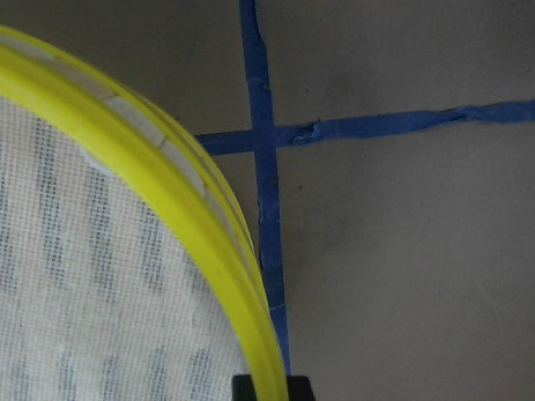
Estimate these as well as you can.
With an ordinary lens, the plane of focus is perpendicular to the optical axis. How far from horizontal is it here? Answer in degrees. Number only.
15
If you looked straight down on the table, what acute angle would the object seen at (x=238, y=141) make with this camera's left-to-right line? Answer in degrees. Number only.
1
